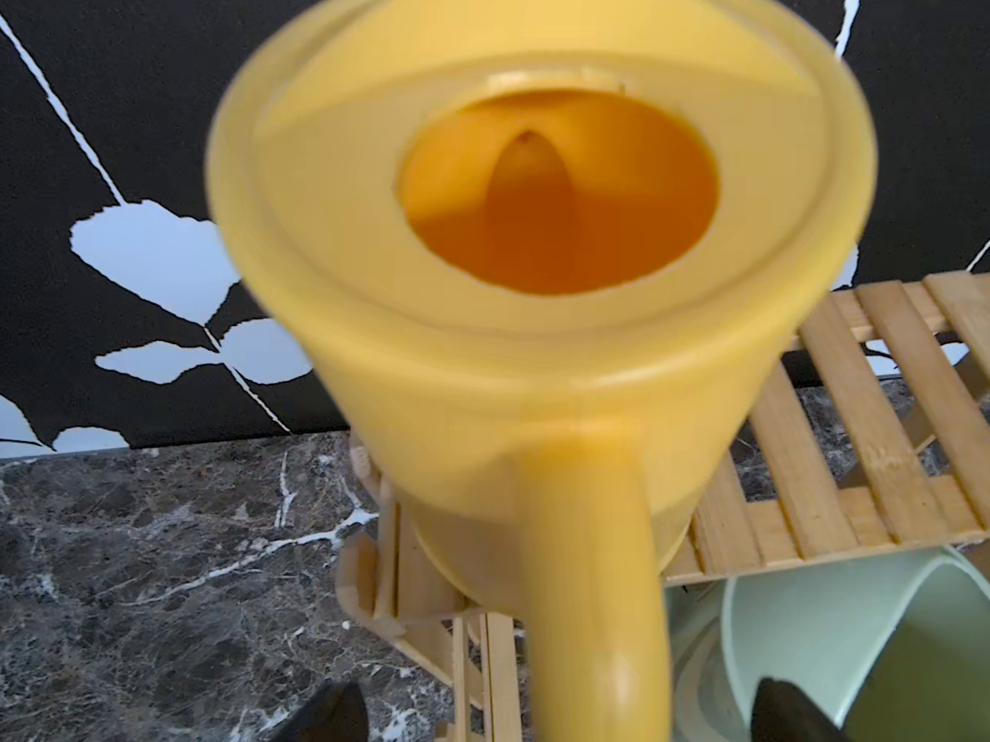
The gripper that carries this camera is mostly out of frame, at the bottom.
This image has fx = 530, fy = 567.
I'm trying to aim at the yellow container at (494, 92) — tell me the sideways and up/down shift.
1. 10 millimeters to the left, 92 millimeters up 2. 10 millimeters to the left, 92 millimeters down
1
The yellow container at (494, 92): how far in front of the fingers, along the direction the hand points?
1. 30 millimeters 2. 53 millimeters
1
